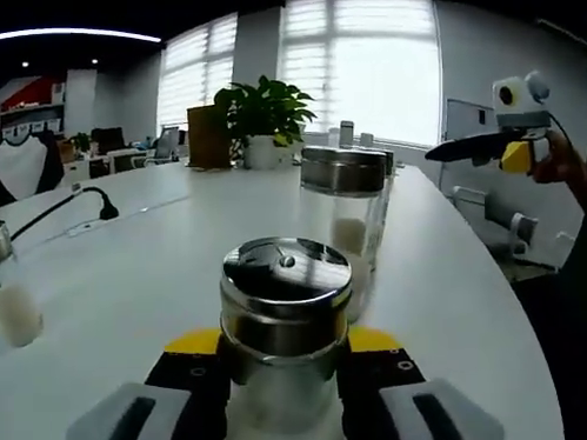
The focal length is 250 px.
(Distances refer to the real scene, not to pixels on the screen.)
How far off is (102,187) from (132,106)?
14.999 ft

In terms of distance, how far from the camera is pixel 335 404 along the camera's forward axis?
104mm

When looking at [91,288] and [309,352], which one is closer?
[309,352]

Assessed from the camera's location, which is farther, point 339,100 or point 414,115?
point 339,100

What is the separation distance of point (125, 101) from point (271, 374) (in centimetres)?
562.8

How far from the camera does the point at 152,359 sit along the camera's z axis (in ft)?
0.39

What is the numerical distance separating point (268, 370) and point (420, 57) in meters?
2.64

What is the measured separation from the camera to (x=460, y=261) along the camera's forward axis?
26.3cm

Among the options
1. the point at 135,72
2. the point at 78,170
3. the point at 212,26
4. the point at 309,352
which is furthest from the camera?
the point at 135,72

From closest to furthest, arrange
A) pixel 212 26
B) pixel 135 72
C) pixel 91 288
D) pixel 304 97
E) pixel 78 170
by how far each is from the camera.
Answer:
pixel 91 288, pixel 304 97, pixel 78 170, pixel 212 26, pixel 135 72

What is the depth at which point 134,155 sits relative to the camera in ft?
7.84

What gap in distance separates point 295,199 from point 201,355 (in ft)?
1.43

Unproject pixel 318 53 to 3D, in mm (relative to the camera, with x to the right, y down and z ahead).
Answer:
(271, -1740, 2162)

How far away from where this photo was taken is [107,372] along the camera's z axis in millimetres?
97

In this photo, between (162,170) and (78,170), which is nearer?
(162,170)

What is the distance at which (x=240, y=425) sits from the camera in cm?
8.8

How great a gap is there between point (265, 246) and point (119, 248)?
0.845ft

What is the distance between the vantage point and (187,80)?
9.919 feet

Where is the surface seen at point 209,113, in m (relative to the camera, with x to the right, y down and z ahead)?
(-0.312, -0.402, 0.835)

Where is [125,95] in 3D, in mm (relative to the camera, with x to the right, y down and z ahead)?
(-3437, -2570, 3747)

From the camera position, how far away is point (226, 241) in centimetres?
29.2

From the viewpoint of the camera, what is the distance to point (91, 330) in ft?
0.41

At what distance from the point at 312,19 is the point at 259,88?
6.939 feet
